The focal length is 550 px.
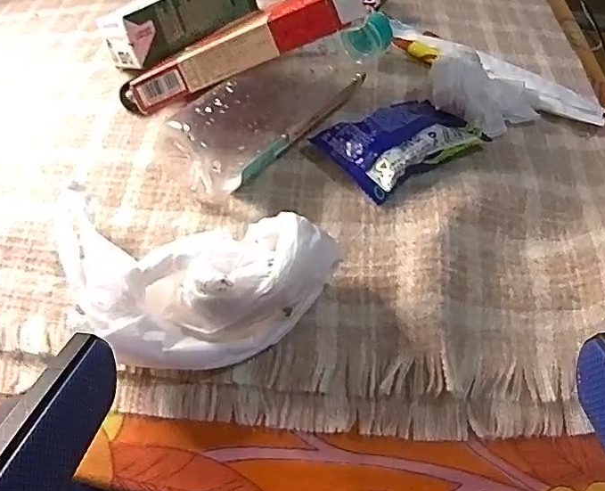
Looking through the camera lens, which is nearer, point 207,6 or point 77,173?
point 77,173

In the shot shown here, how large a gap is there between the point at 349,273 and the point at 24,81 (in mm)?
310

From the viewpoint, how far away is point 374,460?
23.5 centimetres

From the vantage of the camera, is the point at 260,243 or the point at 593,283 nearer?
the point at 260,243

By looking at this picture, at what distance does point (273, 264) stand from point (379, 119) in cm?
15.0

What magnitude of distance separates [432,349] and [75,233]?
19.0cm

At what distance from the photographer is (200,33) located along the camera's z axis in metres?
0.36

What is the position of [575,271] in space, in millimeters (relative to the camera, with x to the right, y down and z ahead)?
(150, 18, 278)

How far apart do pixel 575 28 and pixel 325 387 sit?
1.414 ft

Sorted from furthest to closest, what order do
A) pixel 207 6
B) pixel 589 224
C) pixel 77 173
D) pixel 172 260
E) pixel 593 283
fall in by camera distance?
pixel 207 6 → pixel 77 173 → pixel 589 224 → pixel 593 283 → pixel 172 260

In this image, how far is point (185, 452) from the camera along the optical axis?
237mm

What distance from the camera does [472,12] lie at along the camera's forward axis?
1.475 feet

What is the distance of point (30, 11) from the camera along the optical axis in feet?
1.52

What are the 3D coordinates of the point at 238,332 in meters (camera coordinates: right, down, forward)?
(-0.028, 0.039, 0.240)

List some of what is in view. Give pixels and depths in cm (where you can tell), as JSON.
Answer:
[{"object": "red carton", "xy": [247, 40], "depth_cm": 29.2}, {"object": "checked blanket", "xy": [1, 139], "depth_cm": 35.0}, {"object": "green-and-white box", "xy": [181, 13], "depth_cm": 35.1}, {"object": "clear plastic bottle", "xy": [241, 124]}, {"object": "blue wrapper", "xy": [394, 139], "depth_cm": 31.8}, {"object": "crumpled white plastic bag", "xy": [202, 286], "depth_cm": 22.8}]

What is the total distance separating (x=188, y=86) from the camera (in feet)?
1.03

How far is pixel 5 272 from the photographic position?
288 millimetres

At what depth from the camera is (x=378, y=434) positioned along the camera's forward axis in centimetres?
24.1
